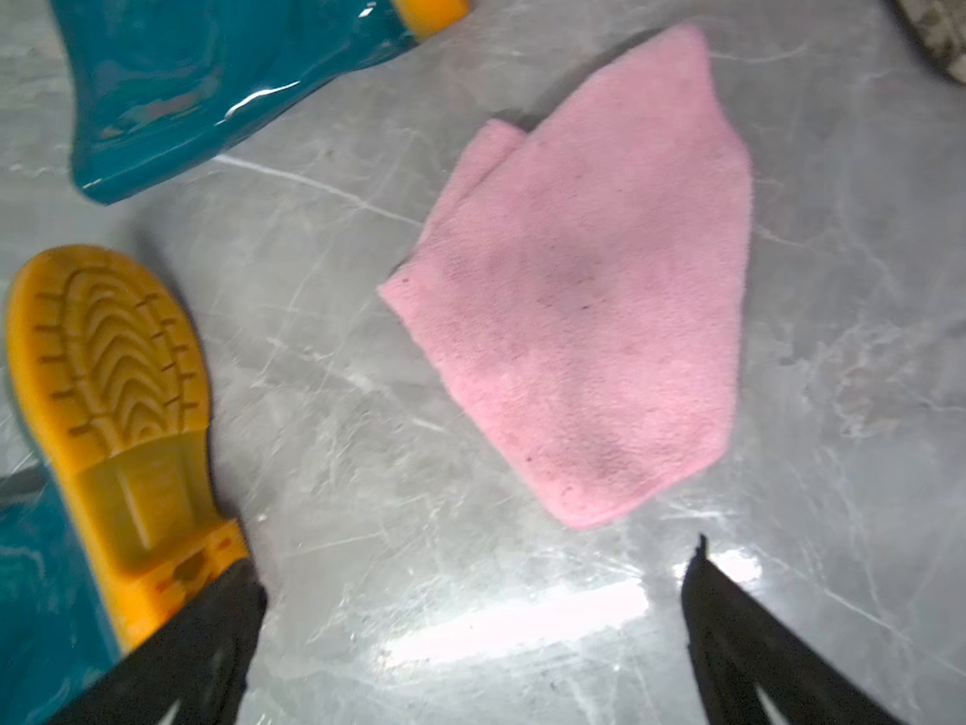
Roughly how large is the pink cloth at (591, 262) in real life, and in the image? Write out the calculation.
Real span ≈ 15.8 cm
Endpoints: (526, 135), (698, 471)
Span in the image = √((698 - 526)² + (471 - 135)²) = 377 px
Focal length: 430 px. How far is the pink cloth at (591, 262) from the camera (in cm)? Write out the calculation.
Distance = focal length · real span / span in the image = 430 · 15.8 / 377 = 18.0 cm
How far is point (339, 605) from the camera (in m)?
0.247
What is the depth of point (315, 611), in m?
0.251
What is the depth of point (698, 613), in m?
0.085
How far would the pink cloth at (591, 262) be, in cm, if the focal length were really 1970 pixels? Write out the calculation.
Distance = focal length · real span / span in the image = 1970 · 15.8 / 377 = 82.6 cm
